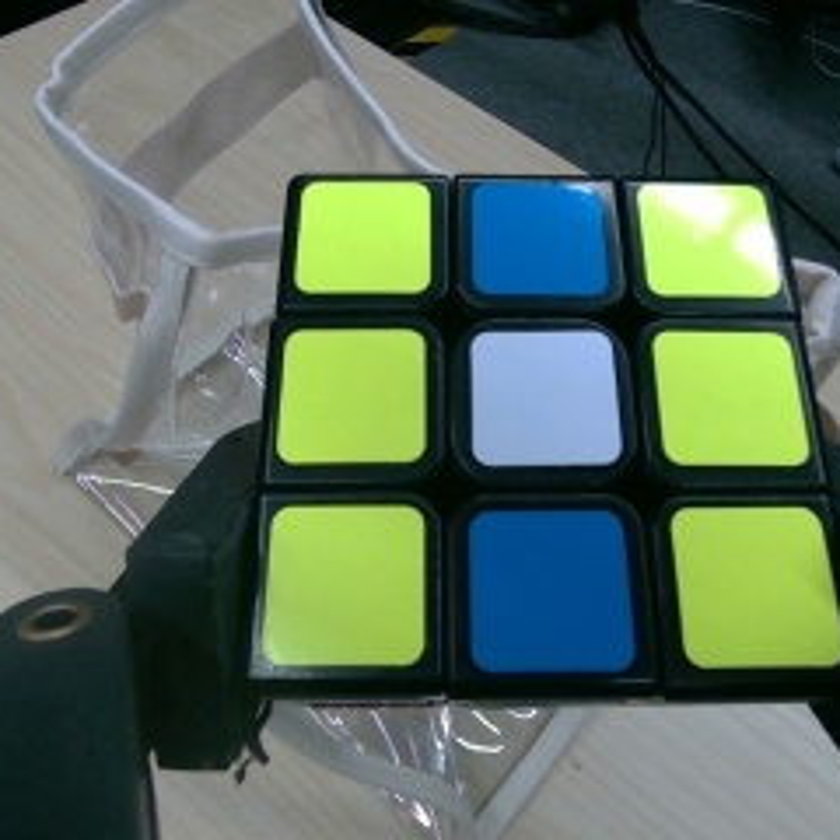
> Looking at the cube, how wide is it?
~5.9 centimeters.
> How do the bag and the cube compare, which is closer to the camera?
The cube.
